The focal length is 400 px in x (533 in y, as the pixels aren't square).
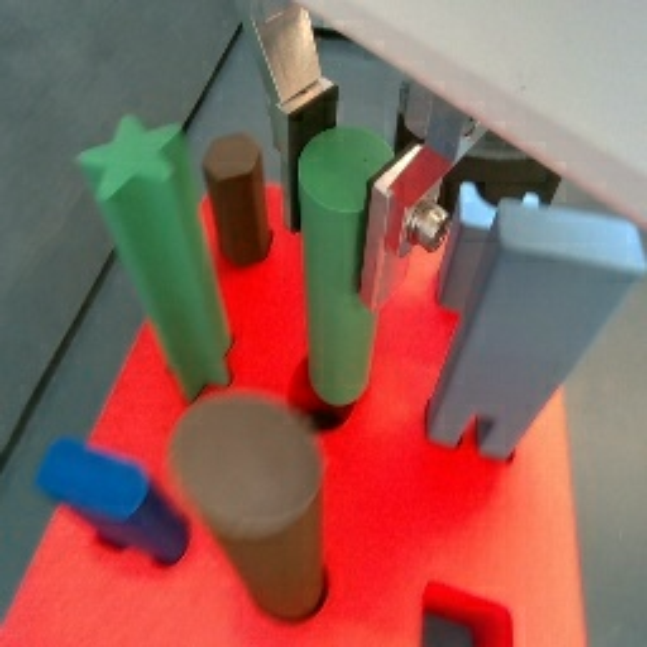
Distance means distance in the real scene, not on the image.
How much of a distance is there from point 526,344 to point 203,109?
14.89 inches

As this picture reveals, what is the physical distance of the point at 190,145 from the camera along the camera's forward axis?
38.6cm

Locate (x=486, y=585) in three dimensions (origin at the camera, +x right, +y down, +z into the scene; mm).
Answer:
(72, 81, 164)

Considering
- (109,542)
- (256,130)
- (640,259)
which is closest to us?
(640,259)

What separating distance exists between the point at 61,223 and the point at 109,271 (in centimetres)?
4.1

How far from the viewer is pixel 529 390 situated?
0.154 meters

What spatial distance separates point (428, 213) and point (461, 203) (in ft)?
0.313

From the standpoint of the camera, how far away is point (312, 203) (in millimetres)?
129

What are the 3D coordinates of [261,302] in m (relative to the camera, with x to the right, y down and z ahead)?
(-0.032, -0.011, 0.234)

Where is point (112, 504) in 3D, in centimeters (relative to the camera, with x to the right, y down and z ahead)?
(-6.8, 4.5, 13.2)

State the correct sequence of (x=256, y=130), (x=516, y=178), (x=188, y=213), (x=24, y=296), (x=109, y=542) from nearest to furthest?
(x=188, y=213) < (x=109, y=542) < (x=24, y=296) < (x=516, y=178) < (x=256, y=130)

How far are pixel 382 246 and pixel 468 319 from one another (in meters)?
0.043

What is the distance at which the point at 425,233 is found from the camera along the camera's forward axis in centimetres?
11.5

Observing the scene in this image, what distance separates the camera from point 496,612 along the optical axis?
0.544ft

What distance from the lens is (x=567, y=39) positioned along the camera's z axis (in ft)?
0.188

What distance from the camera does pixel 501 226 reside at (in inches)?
4.62

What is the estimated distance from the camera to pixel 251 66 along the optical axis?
17.72 inches

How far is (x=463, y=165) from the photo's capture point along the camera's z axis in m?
0.290

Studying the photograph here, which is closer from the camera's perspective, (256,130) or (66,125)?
(66,125)

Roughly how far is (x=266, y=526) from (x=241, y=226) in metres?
0.167

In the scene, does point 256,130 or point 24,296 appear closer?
point 24,296

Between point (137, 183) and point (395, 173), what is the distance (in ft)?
0.276
